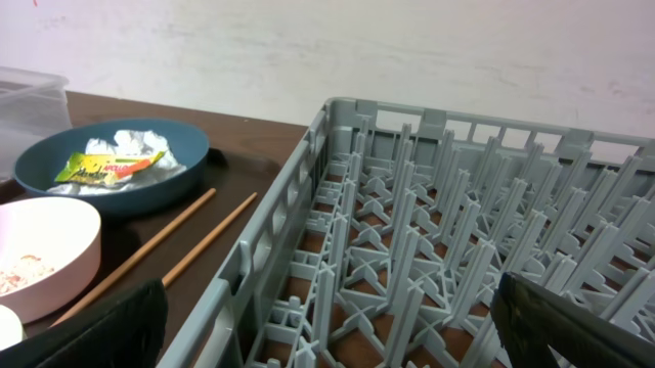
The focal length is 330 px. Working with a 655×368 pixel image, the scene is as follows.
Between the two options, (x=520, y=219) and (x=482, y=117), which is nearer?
(x=520, y=219)

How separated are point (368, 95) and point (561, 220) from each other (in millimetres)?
343

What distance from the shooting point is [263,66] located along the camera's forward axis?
584mm

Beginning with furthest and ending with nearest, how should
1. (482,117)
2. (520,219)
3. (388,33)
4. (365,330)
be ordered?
(388,33) > (482,117) > (520,219) > (365,330)

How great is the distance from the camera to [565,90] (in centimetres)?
51.0

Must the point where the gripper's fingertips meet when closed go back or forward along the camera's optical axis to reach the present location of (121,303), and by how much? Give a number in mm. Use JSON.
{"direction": "back", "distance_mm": 19}

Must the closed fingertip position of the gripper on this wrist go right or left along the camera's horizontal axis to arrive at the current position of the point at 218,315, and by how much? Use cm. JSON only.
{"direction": "left", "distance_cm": 5.9}

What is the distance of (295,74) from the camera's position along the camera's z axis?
57.9cm

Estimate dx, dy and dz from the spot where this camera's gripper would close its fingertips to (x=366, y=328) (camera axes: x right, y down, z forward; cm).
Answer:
(3.3, 7.7, 15.9)

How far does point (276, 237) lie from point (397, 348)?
0.119m

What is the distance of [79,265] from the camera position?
0.257 meters

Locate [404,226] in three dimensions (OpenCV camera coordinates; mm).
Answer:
(73, 40, 301)

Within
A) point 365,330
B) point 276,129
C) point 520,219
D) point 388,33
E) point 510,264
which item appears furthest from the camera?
point 276,129

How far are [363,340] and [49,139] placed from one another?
0.428 meters

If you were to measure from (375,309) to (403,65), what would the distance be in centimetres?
40.8

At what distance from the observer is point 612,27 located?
0.464 metres

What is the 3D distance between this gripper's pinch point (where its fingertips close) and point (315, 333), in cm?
16.2

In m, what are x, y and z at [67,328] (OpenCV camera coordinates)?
(-0.050, 0.029, 0.064)

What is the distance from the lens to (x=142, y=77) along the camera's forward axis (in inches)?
25.23

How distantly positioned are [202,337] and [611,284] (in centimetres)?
38.9

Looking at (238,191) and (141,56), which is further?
(141,56)

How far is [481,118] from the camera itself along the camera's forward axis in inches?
17.43

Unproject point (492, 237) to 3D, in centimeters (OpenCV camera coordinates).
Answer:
(17.9, 5.9, 35.2)

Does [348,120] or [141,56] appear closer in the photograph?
[348,120]

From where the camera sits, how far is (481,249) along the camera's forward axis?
24.1 centimetres

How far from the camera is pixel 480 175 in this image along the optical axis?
439 millimetres

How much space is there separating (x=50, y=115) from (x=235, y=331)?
41.5 cm
